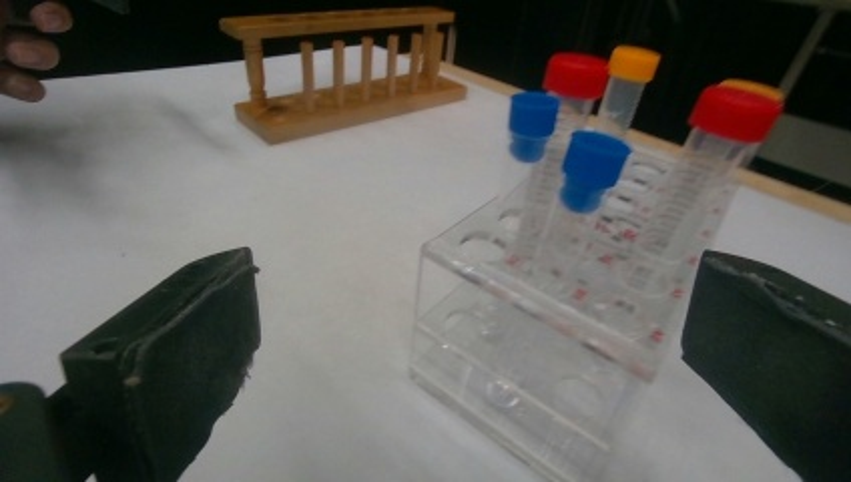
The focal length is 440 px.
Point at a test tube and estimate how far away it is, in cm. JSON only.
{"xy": [577, 71], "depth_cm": 14.6}
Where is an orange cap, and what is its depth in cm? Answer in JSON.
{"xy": [633, 61], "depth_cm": 20.0}
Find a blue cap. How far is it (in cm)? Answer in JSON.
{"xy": [599, 151], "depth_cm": 11.2}
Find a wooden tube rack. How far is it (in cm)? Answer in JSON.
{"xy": [314, 111], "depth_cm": 38.9}
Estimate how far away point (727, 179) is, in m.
0.138
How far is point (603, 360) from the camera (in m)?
0.124
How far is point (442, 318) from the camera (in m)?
0.162
